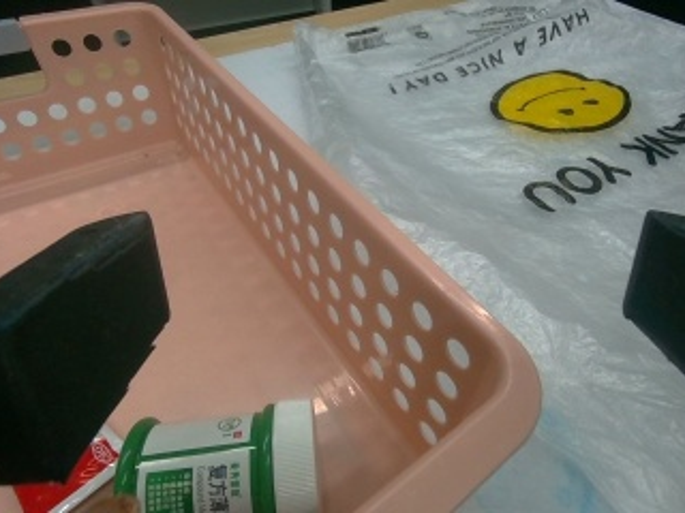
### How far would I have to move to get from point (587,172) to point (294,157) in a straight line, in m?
approx. 0.213 metres

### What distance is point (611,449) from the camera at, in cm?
approx. 17.1 centimetres

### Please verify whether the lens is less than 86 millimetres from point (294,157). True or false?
false

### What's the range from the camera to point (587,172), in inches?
approx. 11.3 inches

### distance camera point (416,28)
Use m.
approx. 0.399 metres

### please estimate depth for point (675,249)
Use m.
approx. 0.068 metres

